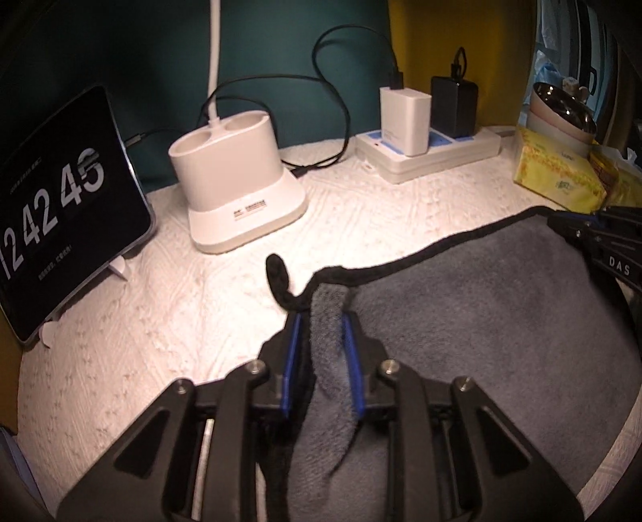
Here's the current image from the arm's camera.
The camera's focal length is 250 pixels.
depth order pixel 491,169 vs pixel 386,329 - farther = Pixel 491,169.
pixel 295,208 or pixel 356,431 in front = Pixel 356,431.
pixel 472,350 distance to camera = 101mm.
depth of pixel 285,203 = 190mm.
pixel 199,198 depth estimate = 187mm.
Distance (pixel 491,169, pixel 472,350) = 224mm.
